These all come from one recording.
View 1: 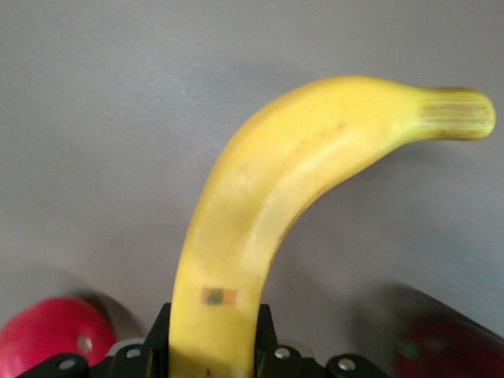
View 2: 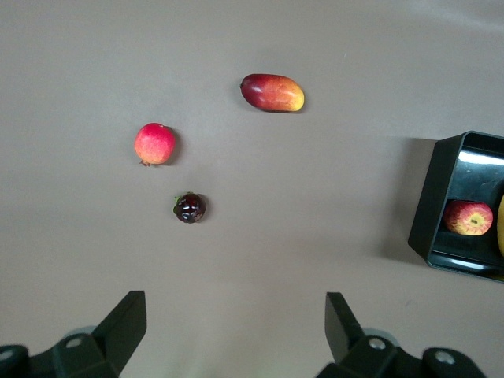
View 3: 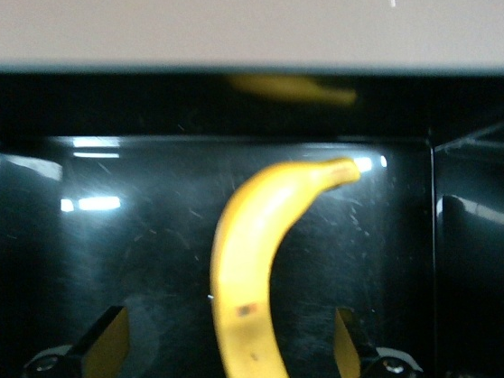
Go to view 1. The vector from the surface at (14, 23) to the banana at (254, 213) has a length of 9 inches.
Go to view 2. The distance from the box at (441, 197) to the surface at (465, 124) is 7 inches.
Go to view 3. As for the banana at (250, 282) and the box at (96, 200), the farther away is the box.
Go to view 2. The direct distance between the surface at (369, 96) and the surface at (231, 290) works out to 19 inches.
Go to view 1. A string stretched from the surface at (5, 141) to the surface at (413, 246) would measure 11 inches.
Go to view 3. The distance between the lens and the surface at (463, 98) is 7 inches.
